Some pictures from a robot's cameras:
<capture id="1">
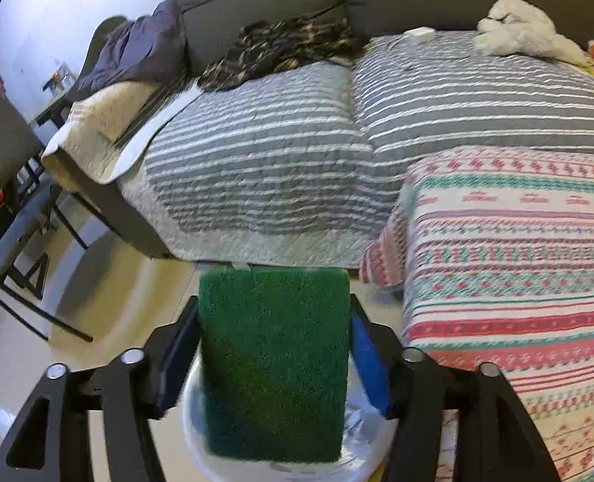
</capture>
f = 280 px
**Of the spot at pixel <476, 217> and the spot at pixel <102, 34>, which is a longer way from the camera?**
The spot at pixel <102, 34>.

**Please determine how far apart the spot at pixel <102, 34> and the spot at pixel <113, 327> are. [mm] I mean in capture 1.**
About 1024 mm.

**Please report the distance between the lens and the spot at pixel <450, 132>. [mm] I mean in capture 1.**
About 297 mm.

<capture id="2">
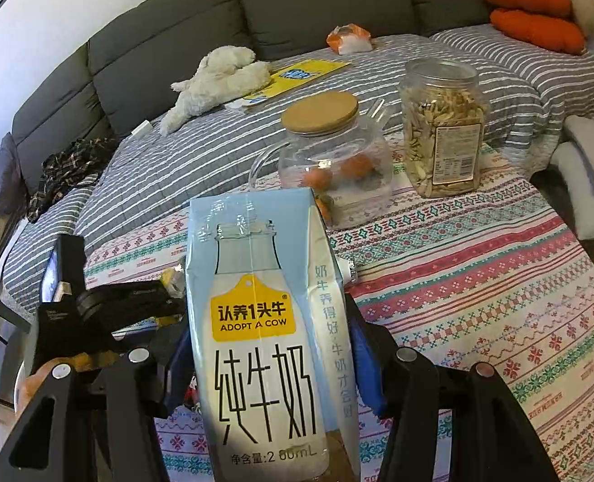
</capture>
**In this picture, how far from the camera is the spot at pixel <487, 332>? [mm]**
About 196 mm.

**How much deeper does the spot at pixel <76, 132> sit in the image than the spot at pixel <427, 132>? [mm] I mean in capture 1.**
About 154 mm.

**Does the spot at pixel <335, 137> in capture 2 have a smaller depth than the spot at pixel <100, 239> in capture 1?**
Yes.

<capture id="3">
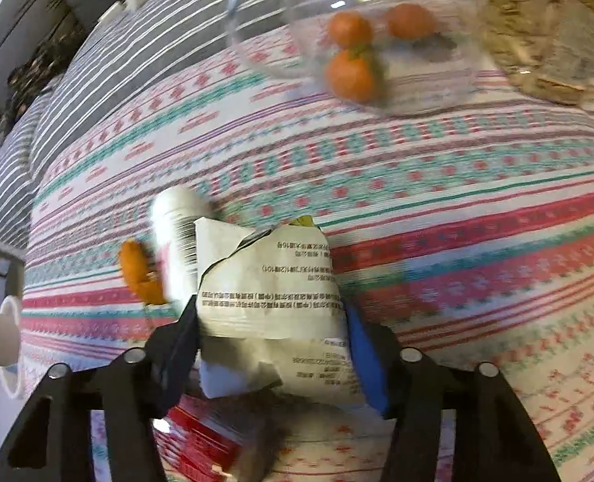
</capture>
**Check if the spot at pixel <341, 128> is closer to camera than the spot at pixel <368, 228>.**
No.

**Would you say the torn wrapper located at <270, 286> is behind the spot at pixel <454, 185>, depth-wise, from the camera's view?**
No.

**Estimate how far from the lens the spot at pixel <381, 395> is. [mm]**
About 69 mm.

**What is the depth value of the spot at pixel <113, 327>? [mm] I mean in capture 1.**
About 728 mm.

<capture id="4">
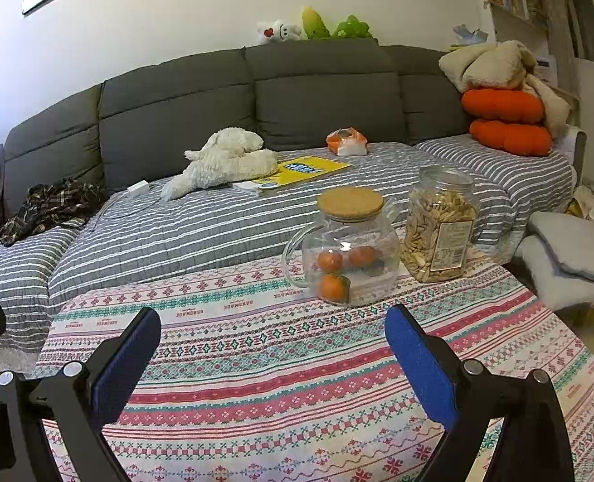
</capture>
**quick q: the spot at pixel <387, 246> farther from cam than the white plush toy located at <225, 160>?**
No.

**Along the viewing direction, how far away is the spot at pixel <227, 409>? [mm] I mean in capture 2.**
About 72 mm.

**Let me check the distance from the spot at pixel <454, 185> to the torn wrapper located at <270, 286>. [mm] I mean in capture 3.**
About 114 mm.

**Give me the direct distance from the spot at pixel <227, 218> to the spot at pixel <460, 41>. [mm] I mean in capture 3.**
About 237 mm.

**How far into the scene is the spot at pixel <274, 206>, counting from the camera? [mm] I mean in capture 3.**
About 165 mm.

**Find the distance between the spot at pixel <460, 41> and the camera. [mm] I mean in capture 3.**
About 157 mm.

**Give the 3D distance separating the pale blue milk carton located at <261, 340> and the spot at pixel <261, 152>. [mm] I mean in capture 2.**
About 380 mm.

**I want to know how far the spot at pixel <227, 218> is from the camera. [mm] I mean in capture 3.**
About 172 mm.

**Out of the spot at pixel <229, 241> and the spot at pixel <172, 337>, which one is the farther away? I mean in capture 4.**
The spot at pixel <229, 241>.

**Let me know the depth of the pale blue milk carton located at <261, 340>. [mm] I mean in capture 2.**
About 84 mm.

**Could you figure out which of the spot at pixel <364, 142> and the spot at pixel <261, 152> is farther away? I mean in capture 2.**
The spot at pixel <261, 152>.

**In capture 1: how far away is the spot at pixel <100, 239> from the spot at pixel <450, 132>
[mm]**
About 1401 mm.

